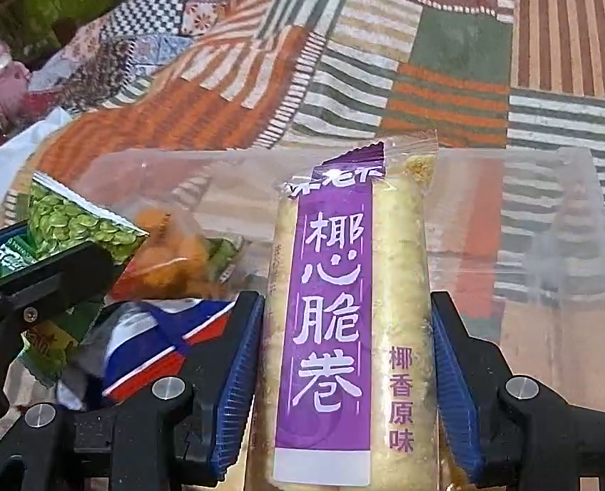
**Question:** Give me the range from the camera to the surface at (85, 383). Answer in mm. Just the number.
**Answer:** 154

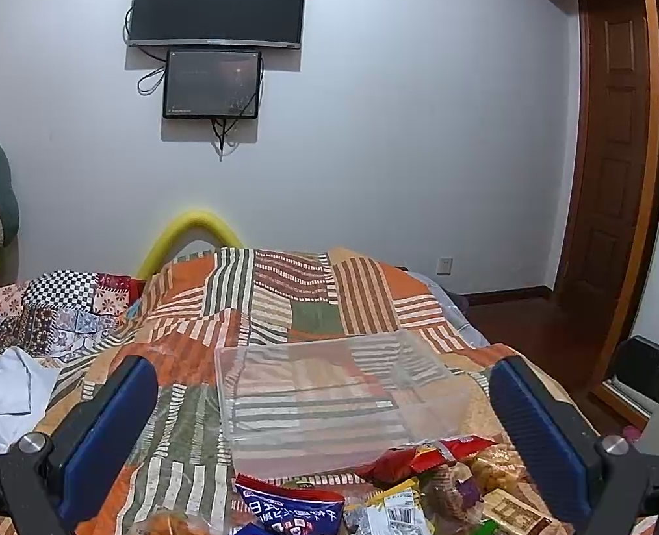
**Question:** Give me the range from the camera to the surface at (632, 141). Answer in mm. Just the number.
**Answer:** 1602

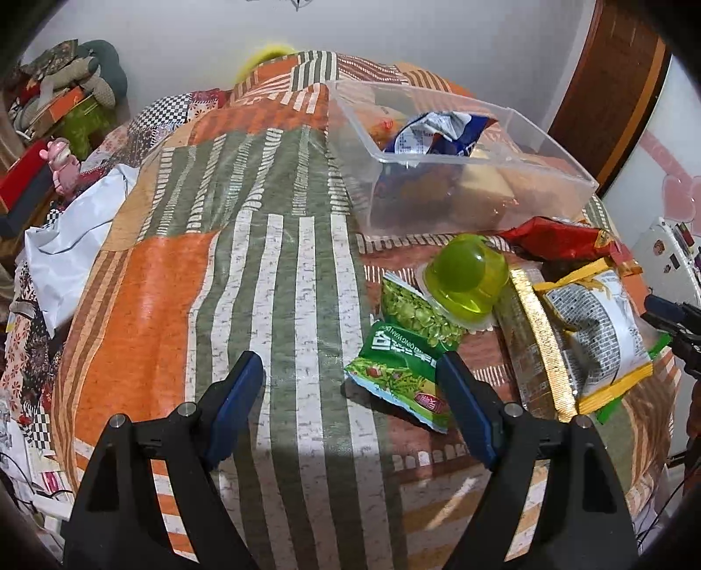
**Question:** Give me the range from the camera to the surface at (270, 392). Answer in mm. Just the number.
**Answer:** 119

